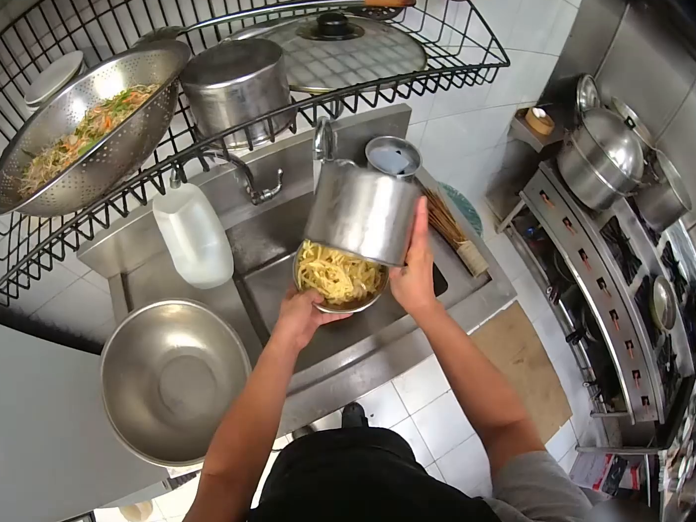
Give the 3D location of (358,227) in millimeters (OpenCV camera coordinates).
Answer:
(15, -47, 419)

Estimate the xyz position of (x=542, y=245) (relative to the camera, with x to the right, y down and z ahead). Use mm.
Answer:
(1143, -118, 1507)

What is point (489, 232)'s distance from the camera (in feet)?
5.614

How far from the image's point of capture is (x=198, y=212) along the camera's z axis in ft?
1.737

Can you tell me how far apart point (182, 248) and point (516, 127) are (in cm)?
136.1

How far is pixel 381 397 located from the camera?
4.425 feet

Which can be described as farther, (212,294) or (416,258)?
(212,294)

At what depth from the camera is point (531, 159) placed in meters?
1.576

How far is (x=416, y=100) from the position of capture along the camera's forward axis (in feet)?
2.710

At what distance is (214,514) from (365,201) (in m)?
0.439

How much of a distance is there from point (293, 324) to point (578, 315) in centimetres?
162.5

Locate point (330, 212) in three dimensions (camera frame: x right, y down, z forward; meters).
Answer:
(-0.024, -0.067, 0.416)

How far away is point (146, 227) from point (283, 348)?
18.55 inches

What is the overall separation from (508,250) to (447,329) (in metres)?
1.514

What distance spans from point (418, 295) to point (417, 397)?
111.0 cm

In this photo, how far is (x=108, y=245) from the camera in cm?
65.7

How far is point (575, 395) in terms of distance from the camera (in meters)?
1.264

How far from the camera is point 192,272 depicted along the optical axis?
1.830 ft

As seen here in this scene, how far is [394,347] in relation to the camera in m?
0.679
